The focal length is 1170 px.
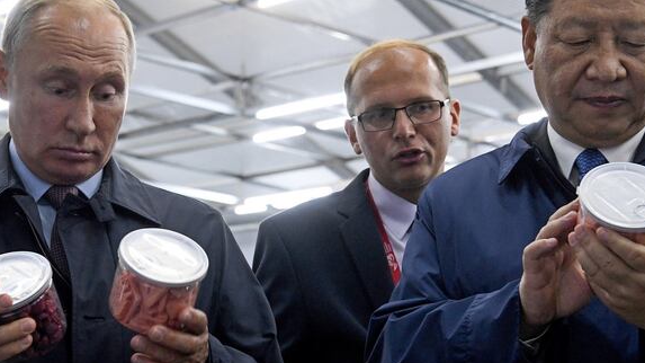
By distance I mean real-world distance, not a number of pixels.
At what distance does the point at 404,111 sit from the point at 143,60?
6855 millimetres

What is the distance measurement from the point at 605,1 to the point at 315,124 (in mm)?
9354

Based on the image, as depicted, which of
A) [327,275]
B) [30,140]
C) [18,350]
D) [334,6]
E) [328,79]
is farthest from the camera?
[328,79]

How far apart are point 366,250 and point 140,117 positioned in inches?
351

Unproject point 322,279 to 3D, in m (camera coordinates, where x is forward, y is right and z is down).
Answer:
(2.54, 0.00, 0.21)

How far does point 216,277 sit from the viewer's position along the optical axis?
2114mm

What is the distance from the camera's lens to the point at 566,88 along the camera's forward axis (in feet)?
6.07

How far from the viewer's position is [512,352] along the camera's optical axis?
1.65 metres

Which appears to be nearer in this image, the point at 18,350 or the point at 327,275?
the point at 18,350

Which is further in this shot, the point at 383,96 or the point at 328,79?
the point at 328,79

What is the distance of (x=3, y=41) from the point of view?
218cm

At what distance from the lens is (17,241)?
1997mm

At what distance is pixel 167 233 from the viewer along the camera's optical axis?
75.1 inches

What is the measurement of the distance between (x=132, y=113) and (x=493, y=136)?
356cm

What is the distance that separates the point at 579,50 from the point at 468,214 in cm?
31

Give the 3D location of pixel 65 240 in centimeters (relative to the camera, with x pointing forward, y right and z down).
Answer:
(201, -44, 10)

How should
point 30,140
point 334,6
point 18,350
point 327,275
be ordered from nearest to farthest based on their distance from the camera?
point 18,350, point 30,140, point 327,275, point 334,6

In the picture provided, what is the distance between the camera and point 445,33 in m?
8.56

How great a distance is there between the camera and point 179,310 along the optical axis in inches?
70.2

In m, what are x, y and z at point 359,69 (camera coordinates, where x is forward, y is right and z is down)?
(2.87, 0.09, -0.27)

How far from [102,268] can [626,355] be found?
34.7 inches

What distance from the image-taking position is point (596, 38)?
183 cm

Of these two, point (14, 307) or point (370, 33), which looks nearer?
point (14, 307)
